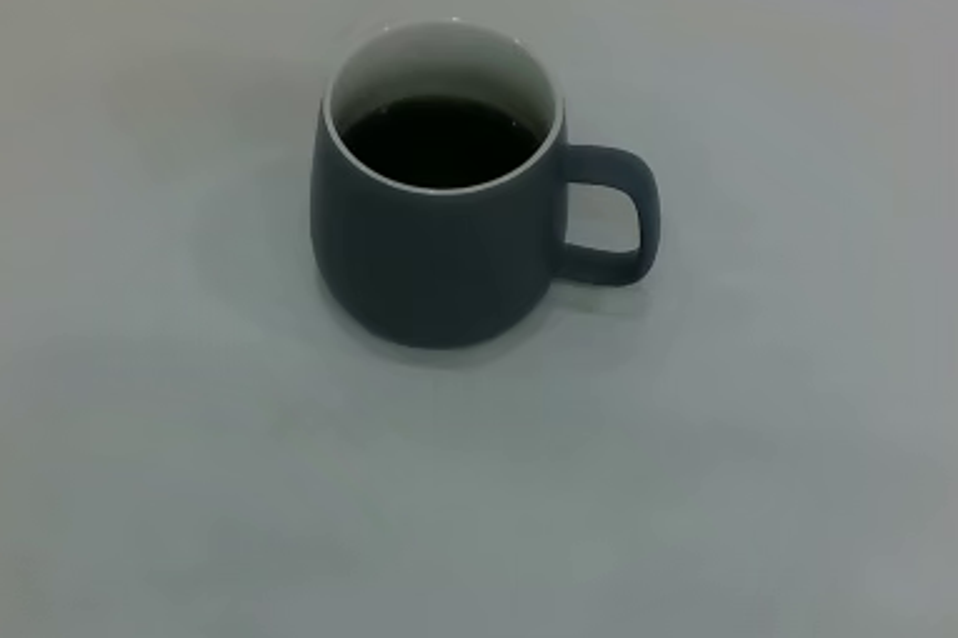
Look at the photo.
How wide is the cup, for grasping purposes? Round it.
roughly 10 cm

